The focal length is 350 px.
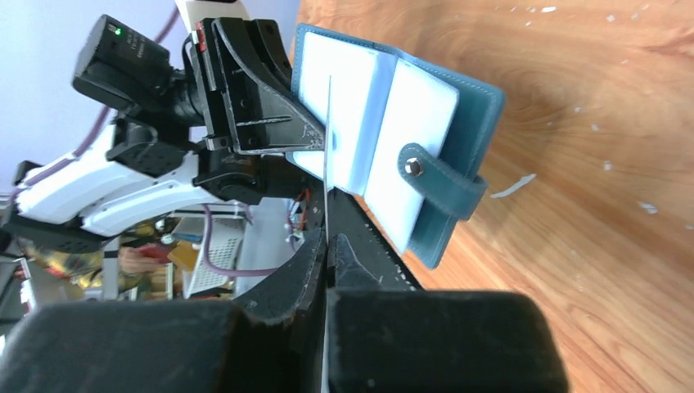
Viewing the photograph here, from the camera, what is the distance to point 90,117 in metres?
0.649

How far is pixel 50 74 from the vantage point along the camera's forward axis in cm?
59.6

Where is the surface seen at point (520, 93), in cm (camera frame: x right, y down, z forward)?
(11.1, -6.3, 21.8)

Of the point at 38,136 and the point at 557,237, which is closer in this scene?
the point at 557,237

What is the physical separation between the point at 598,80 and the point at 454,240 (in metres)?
0.133

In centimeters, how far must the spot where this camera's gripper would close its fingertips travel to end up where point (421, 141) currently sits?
7.0

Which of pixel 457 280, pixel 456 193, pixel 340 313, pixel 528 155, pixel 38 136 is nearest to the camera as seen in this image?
pixel 340 313

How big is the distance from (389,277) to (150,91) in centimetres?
26.9

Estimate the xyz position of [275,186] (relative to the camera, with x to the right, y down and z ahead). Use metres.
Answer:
(-0.094, -0.011, 0.488)

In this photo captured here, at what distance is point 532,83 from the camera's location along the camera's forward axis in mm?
211

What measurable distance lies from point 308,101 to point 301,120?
0.55 inches

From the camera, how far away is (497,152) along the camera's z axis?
231mm

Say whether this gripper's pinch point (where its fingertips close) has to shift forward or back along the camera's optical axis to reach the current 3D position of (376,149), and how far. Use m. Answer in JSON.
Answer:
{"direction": "forward", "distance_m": 0.074}

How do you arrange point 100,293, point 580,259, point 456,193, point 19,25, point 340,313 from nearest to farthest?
point 340,313 < point 456,193 < point 580,259 < point 19,25 < point 100,293

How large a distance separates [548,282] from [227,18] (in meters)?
0.271

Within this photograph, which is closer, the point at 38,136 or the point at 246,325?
the point at 246,325

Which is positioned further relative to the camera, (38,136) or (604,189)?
(38,136)

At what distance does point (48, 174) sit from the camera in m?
0.420

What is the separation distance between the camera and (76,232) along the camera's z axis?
1.573ft

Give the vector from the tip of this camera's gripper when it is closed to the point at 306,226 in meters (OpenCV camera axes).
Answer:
(-0.049, 0.029, 0.371)

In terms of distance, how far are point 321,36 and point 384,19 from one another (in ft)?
0.597

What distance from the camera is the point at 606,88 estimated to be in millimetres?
174

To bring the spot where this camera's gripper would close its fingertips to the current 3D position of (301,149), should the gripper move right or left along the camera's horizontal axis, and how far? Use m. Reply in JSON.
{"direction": "left", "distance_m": 0.024}

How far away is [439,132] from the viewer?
0.165m

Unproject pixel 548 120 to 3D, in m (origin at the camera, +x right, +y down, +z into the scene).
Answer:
(0.118, -0.042, 0.201)

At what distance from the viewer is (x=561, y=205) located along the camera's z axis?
0.629 feet

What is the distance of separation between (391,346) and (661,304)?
0.183m
